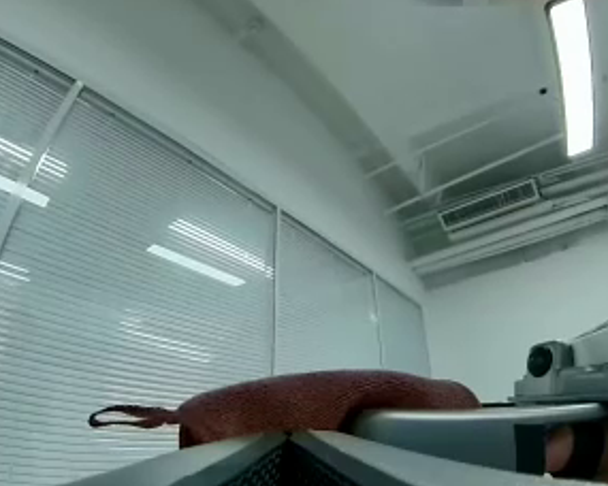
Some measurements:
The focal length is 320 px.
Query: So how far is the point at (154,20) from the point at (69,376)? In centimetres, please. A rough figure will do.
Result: 163
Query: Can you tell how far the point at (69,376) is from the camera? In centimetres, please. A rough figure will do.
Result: 69
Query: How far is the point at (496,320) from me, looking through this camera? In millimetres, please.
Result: 2857
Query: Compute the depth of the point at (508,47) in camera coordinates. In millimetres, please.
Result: 1928
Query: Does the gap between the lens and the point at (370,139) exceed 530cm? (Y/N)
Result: N
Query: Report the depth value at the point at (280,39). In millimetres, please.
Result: 2023
